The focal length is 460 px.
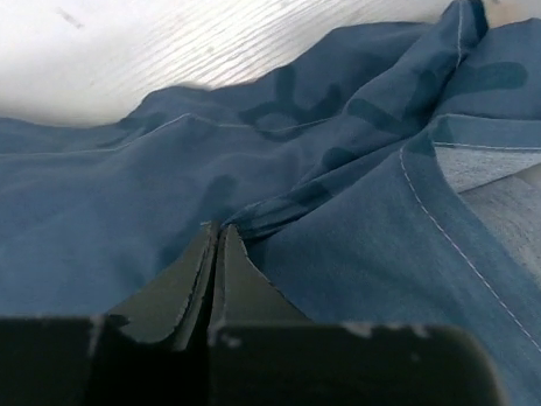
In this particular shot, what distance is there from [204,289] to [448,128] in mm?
129

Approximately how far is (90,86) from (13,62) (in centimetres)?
5.4

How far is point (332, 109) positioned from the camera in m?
0.240

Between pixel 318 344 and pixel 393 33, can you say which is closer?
pixel 318 344

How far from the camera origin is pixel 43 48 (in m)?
0.278

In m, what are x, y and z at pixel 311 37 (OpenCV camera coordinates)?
(0.024, -0.096, 0.264)

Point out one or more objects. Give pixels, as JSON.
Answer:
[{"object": "pillowcase", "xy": [99, 197]}]

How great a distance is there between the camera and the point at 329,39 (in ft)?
0.817

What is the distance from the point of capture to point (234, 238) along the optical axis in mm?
129

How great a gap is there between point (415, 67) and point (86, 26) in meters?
0.196

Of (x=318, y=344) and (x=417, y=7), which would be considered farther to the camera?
(x=417, y=7)

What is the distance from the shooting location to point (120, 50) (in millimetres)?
275

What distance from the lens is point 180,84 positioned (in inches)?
11.00

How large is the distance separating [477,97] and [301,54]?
4.30 inches

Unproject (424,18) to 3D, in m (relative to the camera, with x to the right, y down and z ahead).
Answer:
(0.086, -0.103, 0.256)

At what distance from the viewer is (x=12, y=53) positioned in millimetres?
280

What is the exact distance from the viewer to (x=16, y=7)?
27.1cm

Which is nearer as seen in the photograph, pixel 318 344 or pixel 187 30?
pixel 318 344
